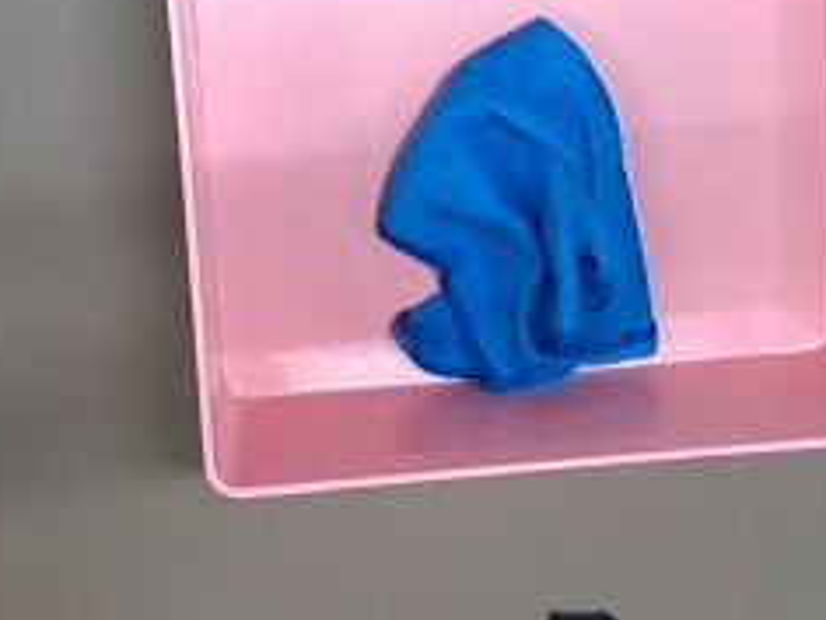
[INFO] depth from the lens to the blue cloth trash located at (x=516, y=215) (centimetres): 62.0
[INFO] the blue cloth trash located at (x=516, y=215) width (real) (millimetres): 116
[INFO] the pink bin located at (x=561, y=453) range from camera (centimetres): 57.7
